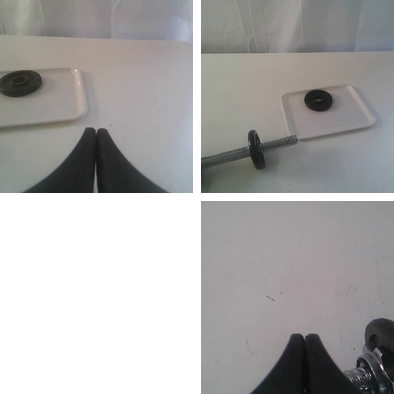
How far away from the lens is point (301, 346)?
0.333ft

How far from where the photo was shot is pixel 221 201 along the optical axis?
0.520 metres

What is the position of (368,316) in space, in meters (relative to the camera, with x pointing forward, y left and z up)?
(0.293, -0.082, -0.022)

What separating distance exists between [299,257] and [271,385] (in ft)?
1.038

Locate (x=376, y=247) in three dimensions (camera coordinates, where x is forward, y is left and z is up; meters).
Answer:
(0.404, -0.127, 0.081)

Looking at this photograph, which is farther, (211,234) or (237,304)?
(211,234)

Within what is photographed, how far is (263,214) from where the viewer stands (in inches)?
18.91

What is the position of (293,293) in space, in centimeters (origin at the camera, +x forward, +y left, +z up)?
(32.1, 0.6, 0.5)

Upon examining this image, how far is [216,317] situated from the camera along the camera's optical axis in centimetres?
28.9

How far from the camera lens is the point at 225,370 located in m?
0.242

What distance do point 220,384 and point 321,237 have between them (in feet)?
0.930

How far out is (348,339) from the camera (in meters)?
0.270

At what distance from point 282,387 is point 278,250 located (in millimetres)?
336

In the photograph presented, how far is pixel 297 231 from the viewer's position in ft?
1.432

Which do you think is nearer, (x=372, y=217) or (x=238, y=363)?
(x=238, y=363)

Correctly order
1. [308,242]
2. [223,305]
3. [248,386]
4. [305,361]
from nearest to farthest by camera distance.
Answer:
[305,361], [248,386], [223,305], [308,242]

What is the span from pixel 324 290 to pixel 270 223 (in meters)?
0.200

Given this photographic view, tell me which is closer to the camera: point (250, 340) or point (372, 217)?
point (250, 340)

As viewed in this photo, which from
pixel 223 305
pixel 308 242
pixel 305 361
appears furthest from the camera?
pixel 308 242

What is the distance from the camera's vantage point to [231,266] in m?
0.360

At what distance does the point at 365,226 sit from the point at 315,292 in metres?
0.204

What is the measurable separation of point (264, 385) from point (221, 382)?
175 mm

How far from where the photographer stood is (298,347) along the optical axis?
100mm
